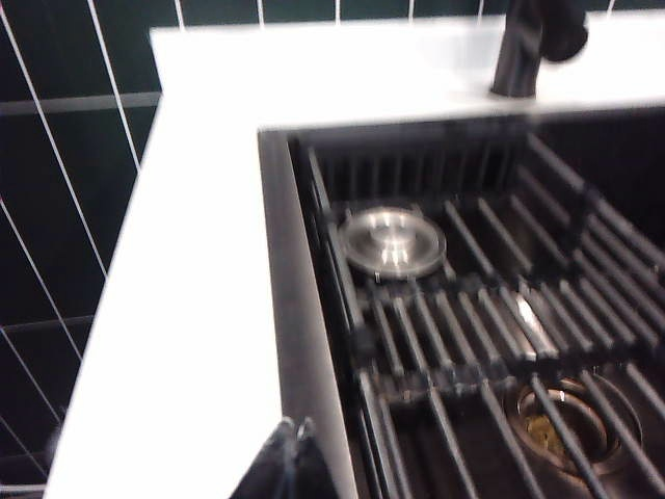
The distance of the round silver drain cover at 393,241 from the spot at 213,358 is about 18.8 centimeters.
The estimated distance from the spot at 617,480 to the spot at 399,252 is 25.6 centimeters.
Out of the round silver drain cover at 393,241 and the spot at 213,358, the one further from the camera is the round silver drain cover at 393,241.
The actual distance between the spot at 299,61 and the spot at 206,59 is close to 9.3 centimeters.
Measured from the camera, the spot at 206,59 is 47.4 centimeters away.
